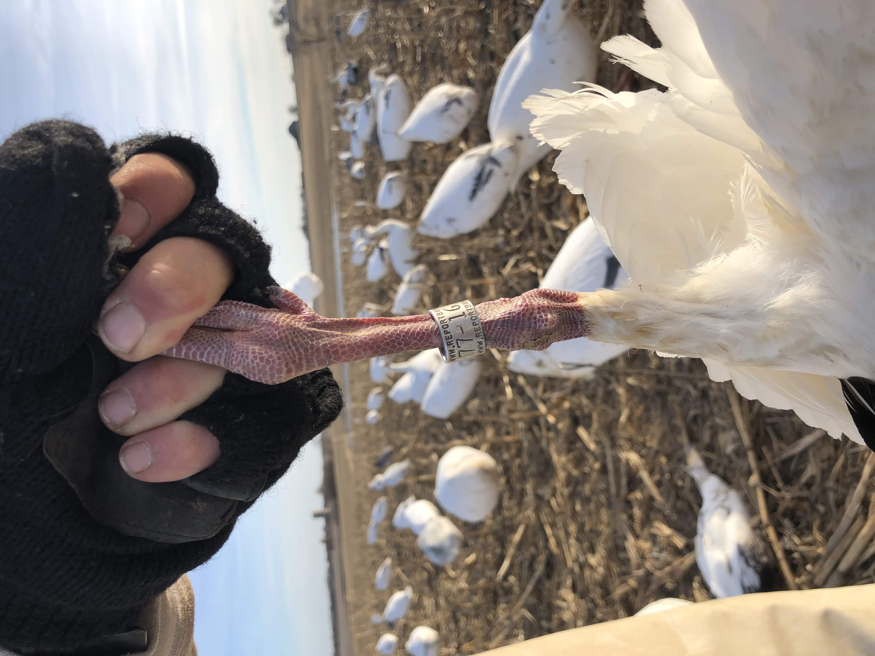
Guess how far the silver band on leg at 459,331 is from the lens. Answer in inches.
6.9 in

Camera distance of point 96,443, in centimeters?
14.8 cm

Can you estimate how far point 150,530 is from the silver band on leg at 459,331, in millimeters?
86 mm

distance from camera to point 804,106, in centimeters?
15.8 cm

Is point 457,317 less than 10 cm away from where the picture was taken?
No

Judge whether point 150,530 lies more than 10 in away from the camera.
No

